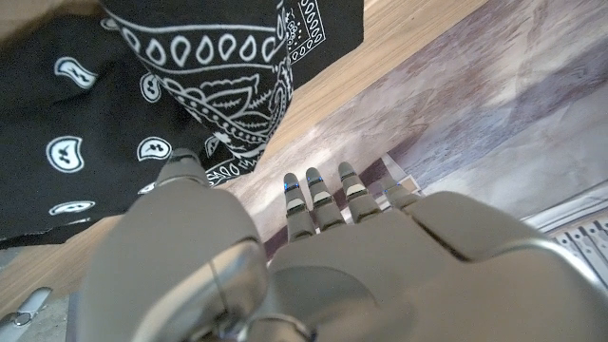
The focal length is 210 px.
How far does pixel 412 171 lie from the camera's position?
325mm

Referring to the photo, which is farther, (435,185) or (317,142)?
(317,142)

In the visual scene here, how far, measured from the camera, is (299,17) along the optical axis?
0.201 metres

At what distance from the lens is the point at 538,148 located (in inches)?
10.58

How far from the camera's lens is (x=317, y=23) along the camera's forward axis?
216mm

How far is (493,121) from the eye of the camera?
0.294 m

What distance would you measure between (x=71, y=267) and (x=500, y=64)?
88.1 cm

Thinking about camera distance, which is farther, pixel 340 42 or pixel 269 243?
pixel 269 243

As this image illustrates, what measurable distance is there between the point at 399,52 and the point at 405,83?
0.047m

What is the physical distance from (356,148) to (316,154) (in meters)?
0.077

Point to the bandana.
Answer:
(142, 104)

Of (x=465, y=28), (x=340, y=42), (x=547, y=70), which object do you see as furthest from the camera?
(x=465, y=28)

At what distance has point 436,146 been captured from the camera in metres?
0.318

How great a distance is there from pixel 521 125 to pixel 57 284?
3.188 ft

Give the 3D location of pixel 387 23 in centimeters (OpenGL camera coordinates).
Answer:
(11.0, 17.7, -26.6)

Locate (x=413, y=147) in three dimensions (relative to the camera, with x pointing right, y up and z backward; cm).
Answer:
(18.0, 4.1, -33.2)

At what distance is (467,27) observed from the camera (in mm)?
336

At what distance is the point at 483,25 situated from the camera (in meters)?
0.327
